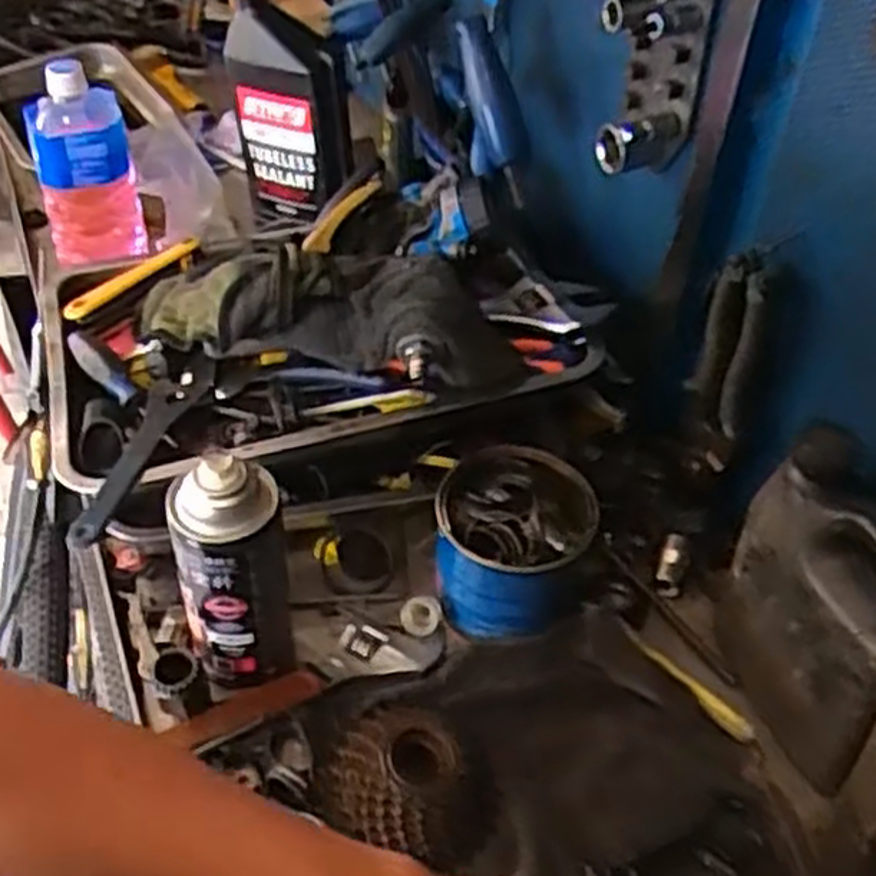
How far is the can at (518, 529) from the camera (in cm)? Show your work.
Opposite edges: (516, 445), (516, 638)
Real span ≈ 12.8 cm
Apparent span = 638 - 445 = 193 px
Focal length ≈ 1040 px
Depth = focal length · real span / apparent span = 1040 · 12.8 / 193 = 69.0 cm
